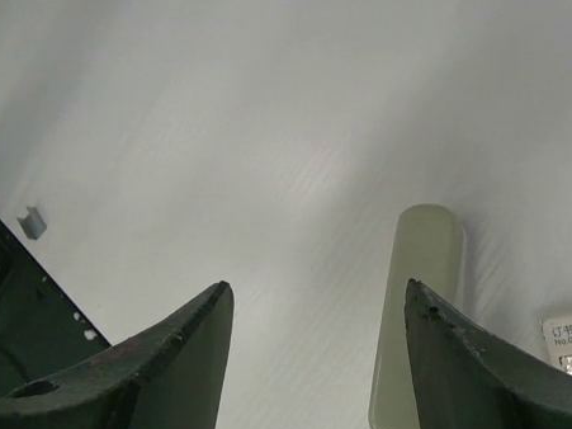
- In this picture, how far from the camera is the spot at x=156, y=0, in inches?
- 14.8 inches
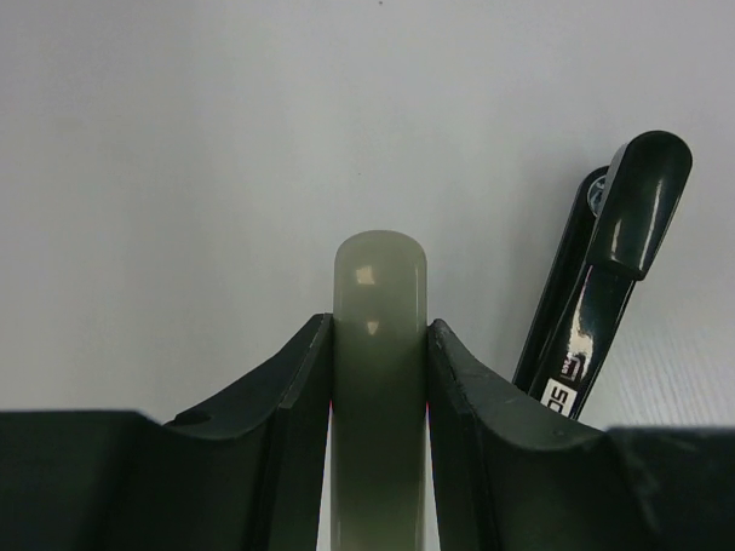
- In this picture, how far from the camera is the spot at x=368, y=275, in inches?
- 5.2 inches
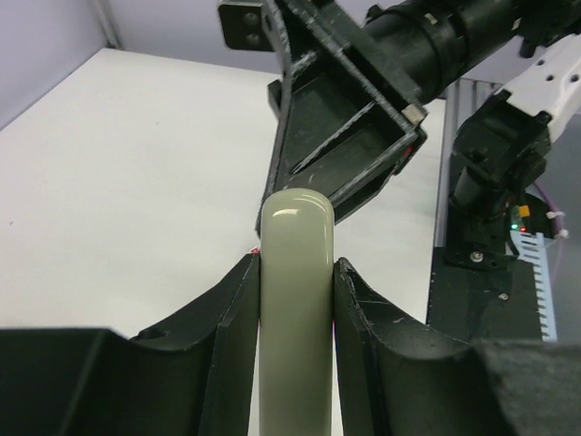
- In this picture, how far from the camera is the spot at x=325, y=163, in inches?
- 6.6 inches
